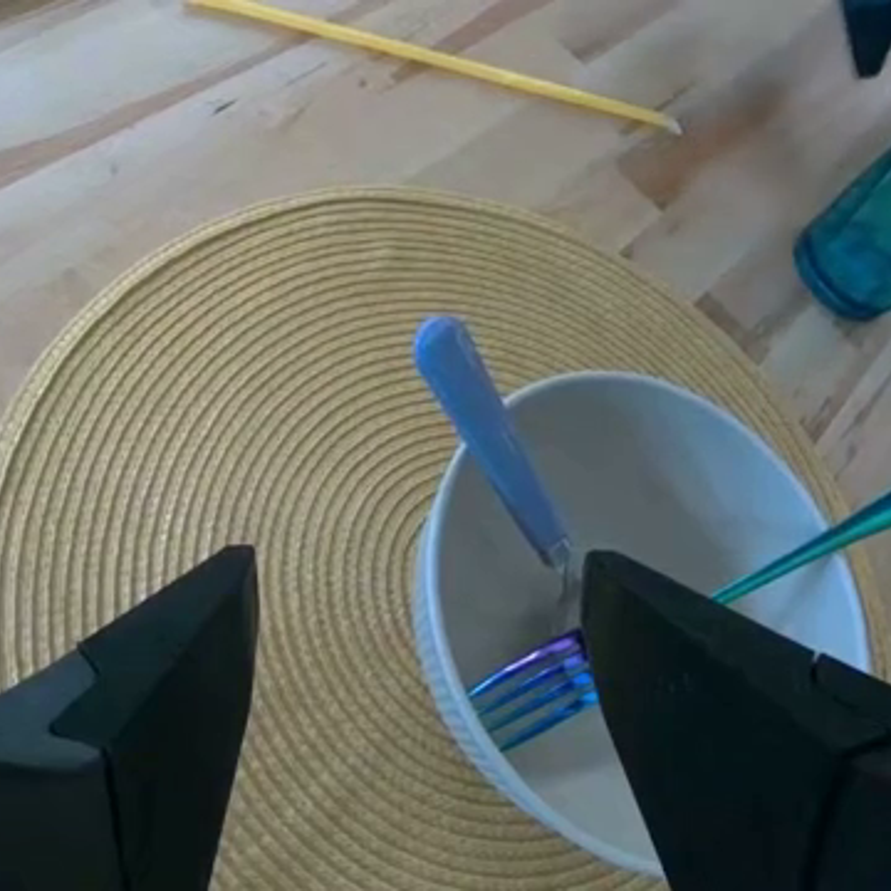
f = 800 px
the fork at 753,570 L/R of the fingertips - right
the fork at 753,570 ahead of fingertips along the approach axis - 18.5 cm
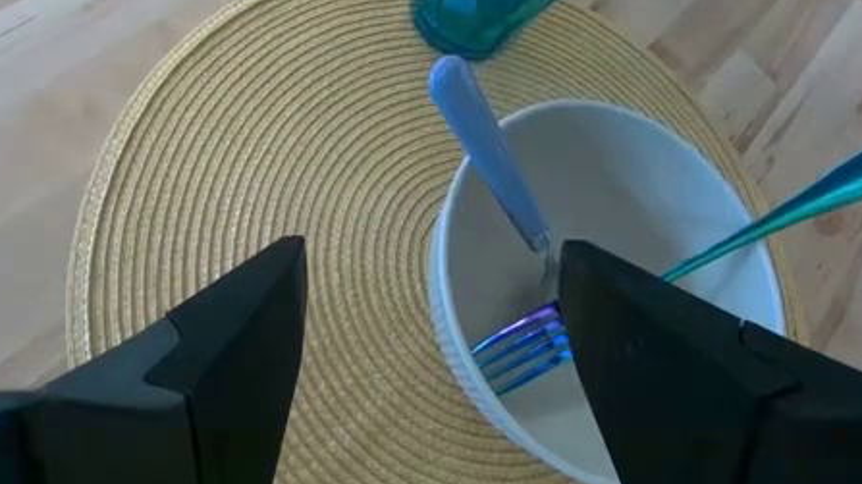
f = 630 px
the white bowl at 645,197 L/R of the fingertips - right
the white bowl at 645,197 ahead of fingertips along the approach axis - 20.2 cm
